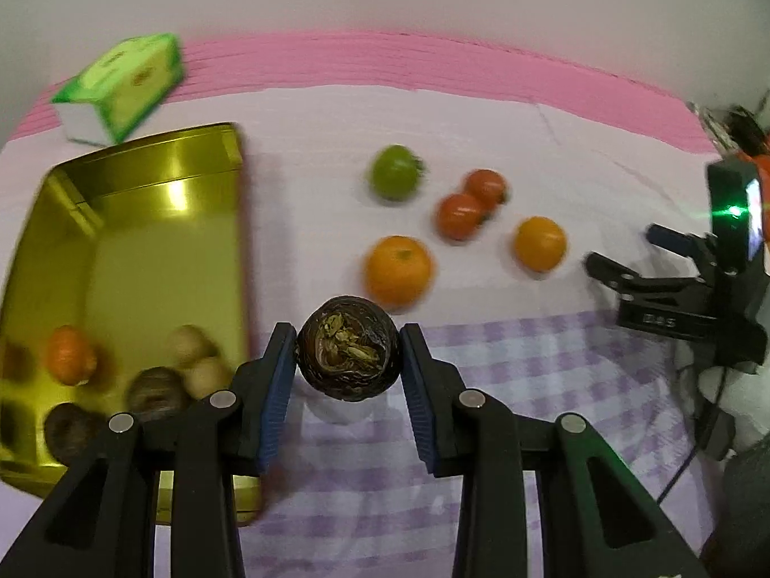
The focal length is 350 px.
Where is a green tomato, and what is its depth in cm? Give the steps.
Location: (394, 171)
Edge pixels: (382, 201), (408, 148)
Size in pixels = √((408 - 382)² + (201 - 148)²) = 59 px
Real size ≈ 4.2 cm
Distance = focal length · real size / size in pixels = 350 · 4.2 / 59 = 24.9 cm
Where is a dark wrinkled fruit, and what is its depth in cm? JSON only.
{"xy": [348, 358], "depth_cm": 10.4}
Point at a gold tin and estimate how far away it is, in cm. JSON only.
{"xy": [68, 227], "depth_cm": 22.4}
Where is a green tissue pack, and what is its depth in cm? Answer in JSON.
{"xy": [124, 91], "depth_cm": 26.7}
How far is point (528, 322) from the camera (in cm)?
19.9
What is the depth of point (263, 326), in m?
0.199
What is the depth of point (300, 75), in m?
0.347
